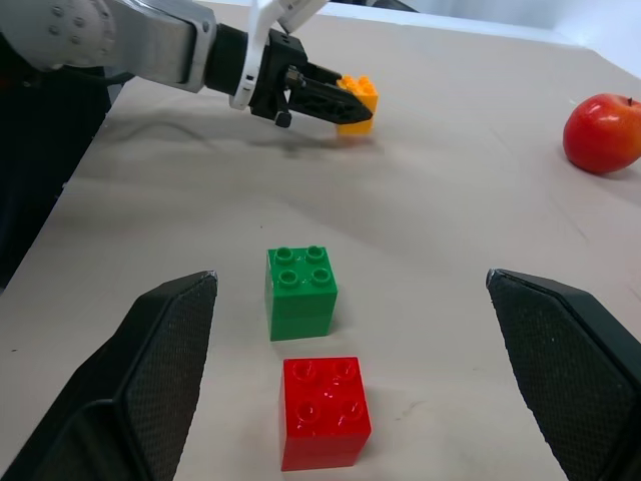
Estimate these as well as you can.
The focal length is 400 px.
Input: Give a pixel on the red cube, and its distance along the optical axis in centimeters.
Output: 323,413, 15.0 cm
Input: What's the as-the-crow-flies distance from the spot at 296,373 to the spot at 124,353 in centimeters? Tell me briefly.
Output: 10.2 cm
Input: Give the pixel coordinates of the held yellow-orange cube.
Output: 369,97
